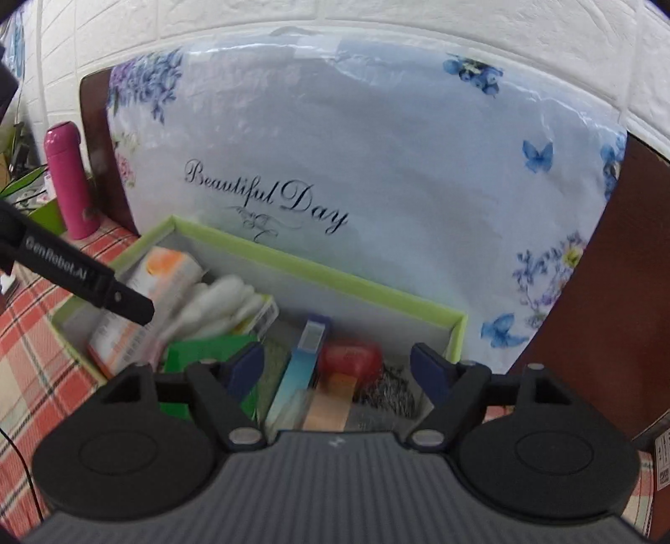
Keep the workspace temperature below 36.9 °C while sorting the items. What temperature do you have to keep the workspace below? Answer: 36.9 °C
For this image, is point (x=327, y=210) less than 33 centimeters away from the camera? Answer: Yes.
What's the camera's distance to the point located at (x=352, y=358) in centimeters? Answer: About 22.8 centimeters.
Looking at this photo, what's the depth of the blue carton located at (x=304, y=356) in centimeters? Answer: About 22.7 centimeters.
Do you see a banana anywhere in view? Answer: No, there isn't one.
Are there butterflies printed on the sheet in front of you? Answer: Yes, blue ones.
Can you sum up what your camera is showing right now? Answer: My black gripper is in front of a green-rimmed box of small assorted items on a plaid cloth, with a floral printed sheet and a white brick-patterned wall behind it.
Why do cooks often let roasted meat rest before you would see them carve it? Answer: Resting helps the meat hold on to its juices when it is cut.
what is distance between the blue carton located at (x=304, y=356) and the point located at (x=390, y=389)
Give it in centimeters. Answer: About 6.9 centimeters.
